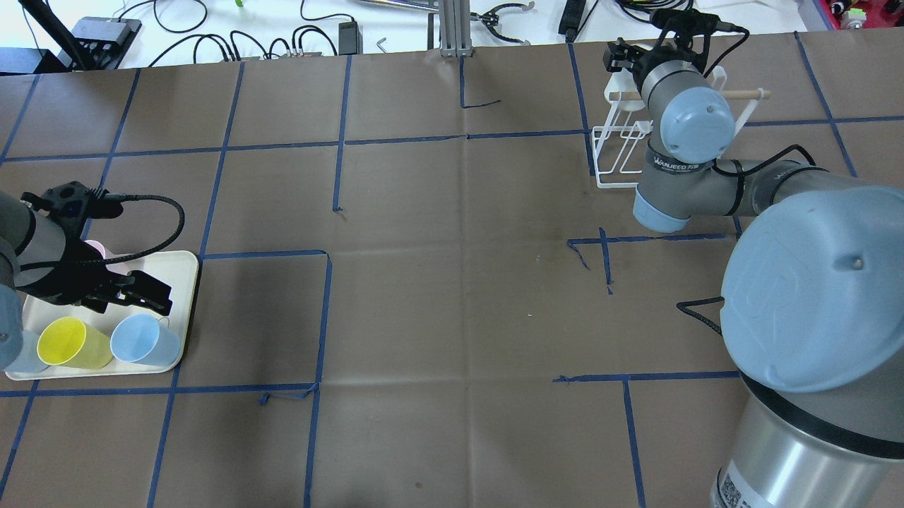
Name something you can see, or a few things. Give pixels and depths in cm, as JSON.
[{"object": "aluminium frame post", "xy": [454, 15], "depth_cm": 97.2}, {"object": "black power adapter", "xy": [350, 39], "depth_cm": 120.0}]
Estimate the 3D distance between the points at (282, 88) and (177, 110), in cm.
22.7
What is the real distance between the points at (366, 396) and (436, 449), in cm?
13.8
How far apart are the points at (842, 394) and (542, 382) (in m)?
0.528
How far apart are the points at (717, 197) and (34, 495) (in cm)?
107.3
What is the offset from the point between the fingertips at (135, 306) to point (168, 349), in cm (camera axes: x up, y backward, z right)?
-8.2, -12.4, -2.7
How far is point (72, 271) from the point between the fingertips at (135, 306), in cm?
15.5
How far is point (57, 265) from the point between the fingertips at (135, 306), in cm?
17.3
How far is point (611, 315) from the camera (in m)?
0.821
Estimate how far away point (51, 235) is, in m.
0.495
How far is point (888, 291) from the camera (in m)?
0.237
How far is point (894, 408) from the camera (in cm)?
26.1
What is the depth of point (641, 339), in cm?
80.0
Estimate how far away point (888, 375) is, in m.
0.252
